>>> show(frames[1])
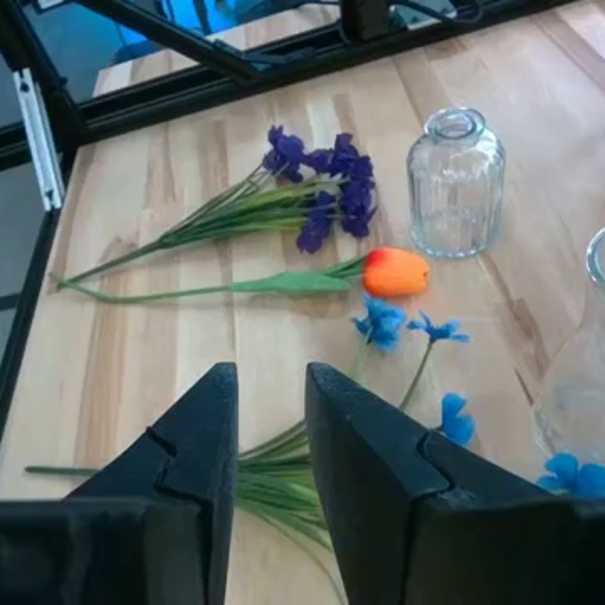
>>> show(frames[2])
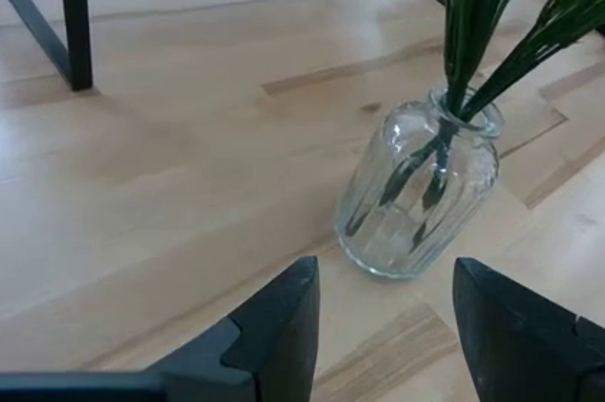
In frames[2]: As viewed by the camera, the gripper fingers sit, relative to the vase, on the left.
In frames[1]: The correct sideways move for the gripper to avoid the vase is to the left.
